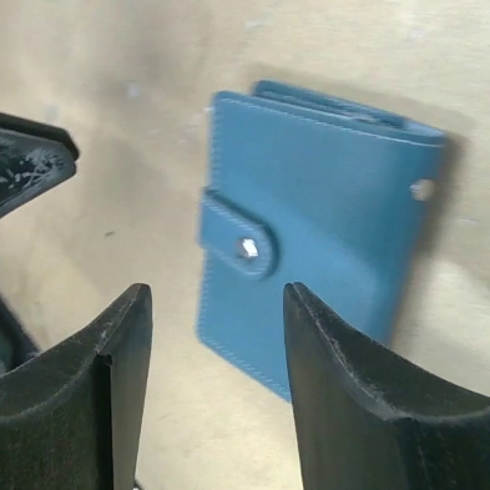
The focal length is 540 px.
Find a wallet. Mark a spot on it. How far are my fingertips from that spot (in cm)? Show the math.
Where the fingertips would meet: at (216, 292), depth ≈ 15.0 cm
Wallet: at (323, 165), depth ≈ 16.7 cm
Forward = object depth - fingertip depth = 16.7 - 15.0 = 1.7 cm
Right of the fingertips ≈ 3.3 cm
Down from the fingertips ≈ -3.7 cm
Straight-line distance = √(forward² + right² + down²) = √(1.7² + 3.3² + (-3.7)²) = 5.2 cm
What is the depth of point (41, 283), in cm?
37.3
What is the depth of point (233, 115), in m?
0.187
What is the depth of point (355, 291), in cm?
17.1
